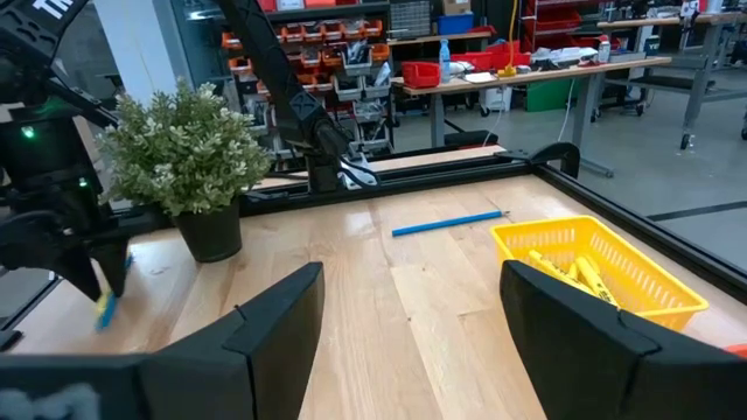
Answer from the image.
Q1. Exercise: find the lateral displacement from the fingertips to the plant pot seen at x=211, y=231. Measure in mm. Answer in a sentence.
A1. The lateral offset of the plant pot from the gripper fingertips is 214 mm to the left.

Q2. Would moving the gripper 500 mm in its pointing direction leave it still before the plant pot? Reply YES or NO.
A2. NO

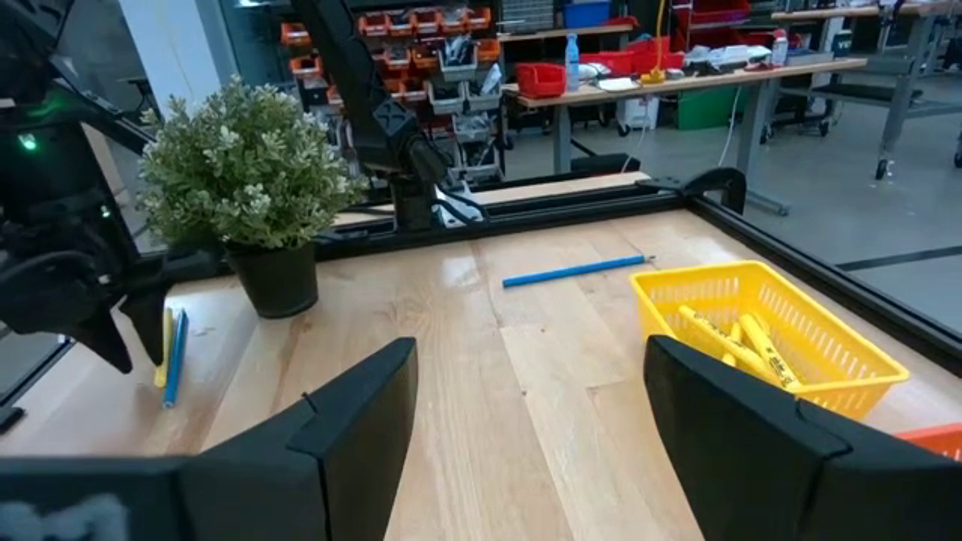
Q3. Exercise: find the lateral displacement from the fingertips to the yellow pen seen at x=756, y=335. Measure in mm. Answer in a sentence.
A3. The lateral offset of the yellow pen seen at x=756, y=335 from the gripper fingertips is 193 mm to the right.

Q4. Would moving the gripper 200 mm in its pointing direction leave it still before the plant pot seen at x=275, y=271? Reply YES or NO.
A4. YES

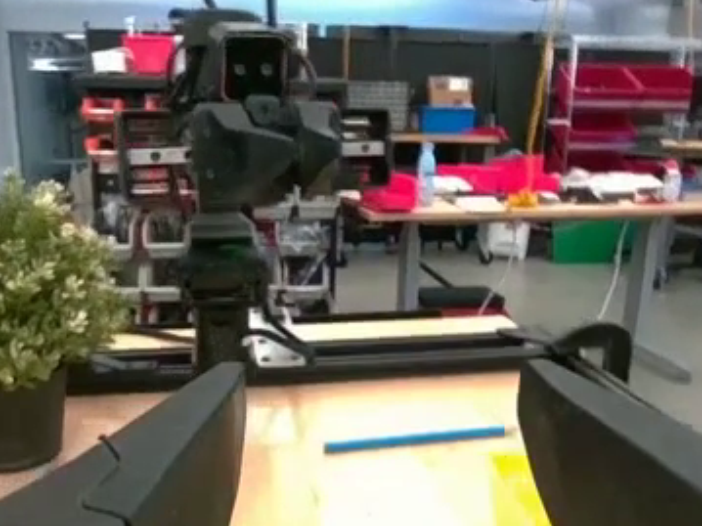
Q5. Exercise: find the lateral displacement from the fingertips to the plant pot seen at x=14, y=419. Measure in mm. Answer in a sentence.
A5. The lateral offset of the plant pot from the gripper fingertips is 236 mm to the left.

Q6. Would moving the gripper 200 mm in its pointing direction leave it still before the plant pot? Reply YES or NO.
A6. YES

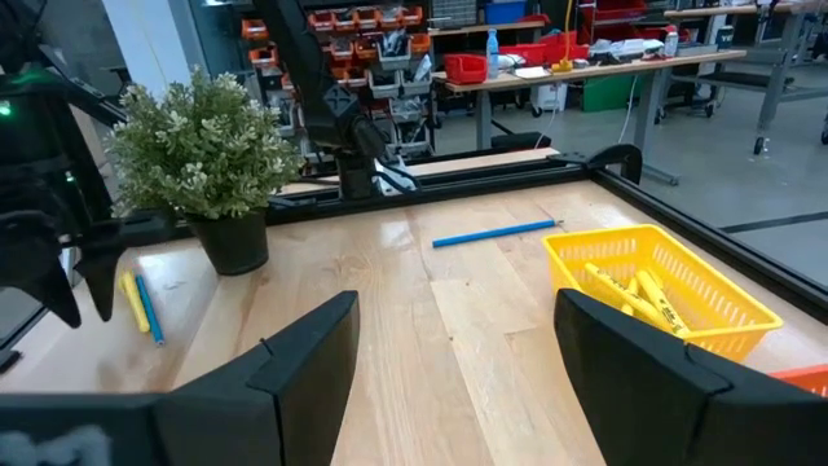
Q7. Exercise: find the lateral displacement from the fingertips to the plant pot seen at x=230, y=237. Measure in mm. Answer in a sentence.
A7. The lateral offset of the plant pot from the gripper fingertips is 215 mm to the left.

Q8. Would moving the gripper 700 mm in its pointing direction leave it still before the plant pot? Reply YES or NO.
A8. NO

